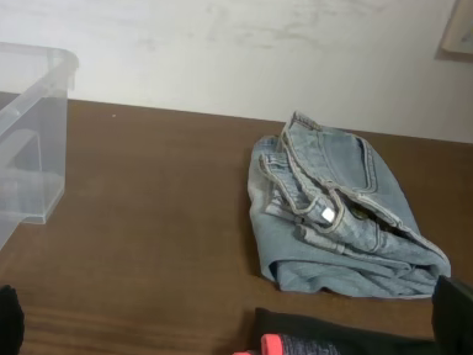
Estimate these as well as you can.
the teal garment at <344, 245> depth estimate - 0.352 m
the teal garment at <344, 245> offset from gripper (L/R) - 0.116 m right
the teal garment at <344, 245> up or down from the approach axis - down
